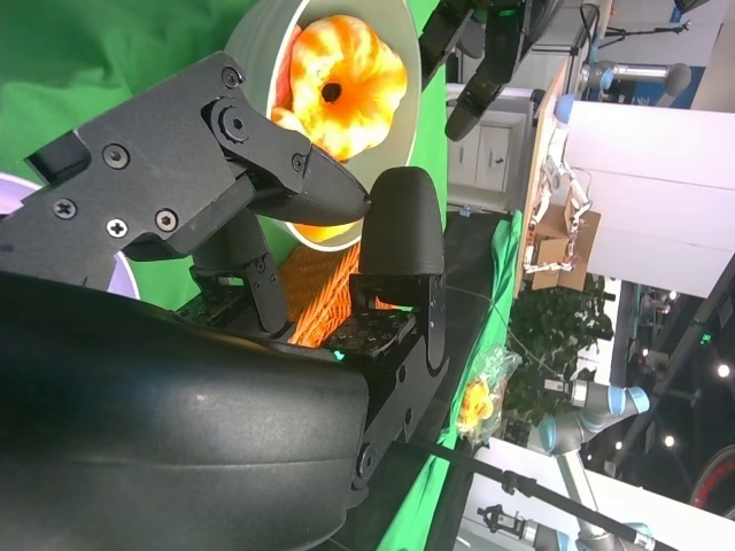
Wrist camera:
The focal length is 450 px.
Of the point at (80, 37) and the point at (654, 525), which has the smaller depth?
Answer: The point at (80, 37).
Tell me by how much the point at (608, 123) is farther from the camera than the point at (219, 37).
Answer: Roughly 1.75m.
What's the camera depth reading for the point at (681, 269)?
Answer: Roughly 2.40m.
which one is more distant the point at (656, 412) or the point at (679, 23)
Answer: The point at (656, 412).
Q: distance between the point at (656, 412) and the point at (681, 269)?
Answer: Roughly 3.14m.
